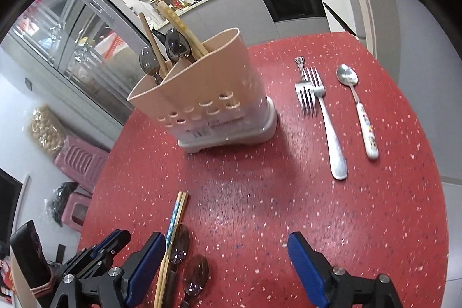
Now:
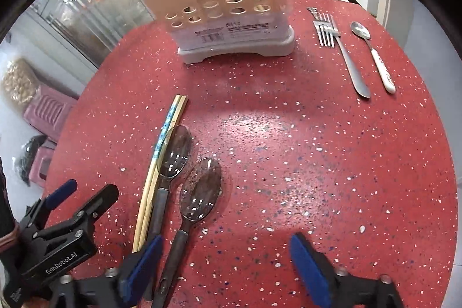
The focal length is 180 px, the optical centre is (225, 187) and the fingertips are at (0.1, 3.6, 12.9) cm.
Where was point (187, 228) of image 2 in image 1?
[188, 300]
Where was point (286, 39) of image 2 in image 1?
[264, 125]
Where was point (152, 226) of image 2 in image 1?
[166, 295]
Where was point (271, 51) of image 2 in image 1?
[253, 140]
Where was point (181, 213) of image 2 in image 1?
[184, 289]
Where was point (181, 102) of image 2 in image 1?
[182, 199]
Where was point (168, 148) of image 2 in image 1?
[174, 240]
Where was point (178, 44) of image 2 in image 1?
[176, 137]
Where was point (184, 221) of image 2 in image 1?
[186, 295]
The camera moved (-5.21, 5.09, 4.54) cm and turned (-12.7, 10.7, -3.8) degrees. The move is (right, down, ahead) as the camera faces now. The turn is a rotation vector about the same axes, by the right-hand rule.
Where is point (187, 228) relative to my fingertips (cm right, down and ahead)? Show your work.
Match in image 1: (188, 300)
Lens distortion: too large to triangulate
Depth ≈ 13.7 cm
Right of the camera ≈ -3.0 cm
Down from the camera ≈ 3.3 cm
From the fingertips = (right, down, depth) − fingertips = (-3.0, 3.3, 13.7) − (0.1, 3.6, 12.9) = (-3.1, -0.3, 0.8) cm
Between the fingers? maybe
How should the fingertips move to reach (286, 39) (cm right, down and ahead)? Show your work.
Match in image 1: (264, 125)
Lens distortion: too large to triangulate
Depth ≈ 14.2 cm
Right of the camera ≈ 6.8 cm
Down from the camera ≈ -16.6 cm
From the fingertips = (right, down, depth) − fingertips = (6.8, -16.6, 14.2) − (0.1, 3.6, 12.9) = (6.7, -20.2, 1.3) cm
Between the fingers? no
